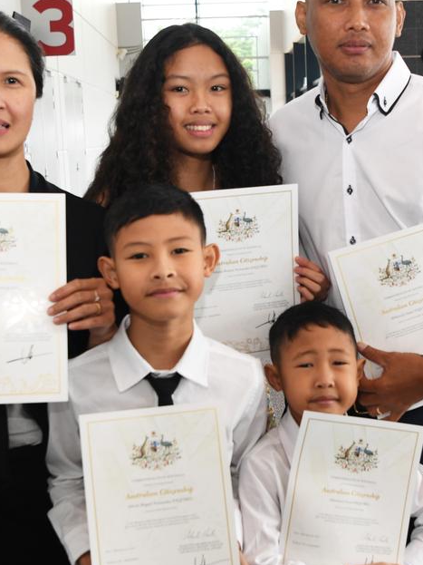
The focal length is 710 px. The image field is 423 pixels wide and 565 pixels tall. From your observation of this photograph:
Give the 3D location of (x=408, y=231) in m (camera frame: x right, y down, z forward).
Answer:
(0.41, -0.11, 1.50)

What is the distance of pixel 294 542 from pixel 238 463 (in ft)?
0.68

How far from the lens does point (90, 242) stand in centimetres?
148

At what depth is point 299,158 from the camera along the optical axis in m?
1.81

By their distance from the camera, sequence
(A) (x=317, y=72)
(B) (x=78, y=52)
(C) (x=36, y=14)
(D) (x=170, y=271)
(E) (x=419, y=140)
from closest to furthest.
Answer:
(D) (x=170, y=271) → (E) (x=419, y=140) → (C) (x=36, y=14) → (B) (x=78, y=52) → (A) (x=317, y=72)

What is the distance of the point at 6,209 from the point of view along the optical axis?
1317 millimetres

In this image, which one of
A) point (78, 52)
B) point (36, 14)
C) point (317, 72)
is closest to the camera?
point (36, 14)

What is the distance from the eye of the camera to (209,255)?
145 cm

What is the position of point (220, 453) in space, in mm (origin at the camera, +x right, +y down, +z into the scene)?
(16, 295, 1215)

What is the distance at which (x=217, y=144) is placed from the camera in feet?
5.91

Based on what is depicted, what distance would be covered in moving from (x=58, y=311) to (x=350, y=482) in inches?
24.5

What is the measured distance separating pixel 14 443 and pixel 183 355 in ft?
1.23

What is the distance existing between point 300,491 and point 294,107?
1034 millimetres

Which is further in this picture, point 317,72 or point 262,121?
point 317,72

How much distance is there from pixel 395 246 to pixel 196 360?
1.62ft

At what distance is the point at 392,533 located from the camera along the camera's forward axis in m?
1.29

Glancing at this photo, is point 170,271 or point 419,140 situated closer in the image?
point 170,271

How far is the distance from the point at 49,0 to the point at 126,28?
7.07 m

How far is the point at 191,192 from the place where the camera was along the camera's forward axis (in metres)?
1.58

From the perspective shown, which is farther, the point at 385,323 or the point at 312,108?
the point at 312,108

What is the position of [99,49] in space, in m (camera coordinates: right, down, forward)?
(-1.57, -3.24, 9.92)

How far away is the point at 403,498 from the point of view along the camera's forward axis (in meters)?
1.30

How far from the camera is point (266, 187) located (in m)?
1.58
